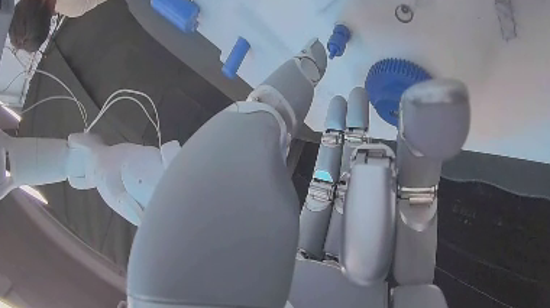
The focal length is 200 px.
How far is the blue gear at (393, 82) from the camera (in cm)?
12.5
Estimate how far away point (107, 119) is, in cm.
104.3
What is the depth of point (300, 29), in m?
0.151
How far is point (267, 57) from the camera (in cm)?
22.2
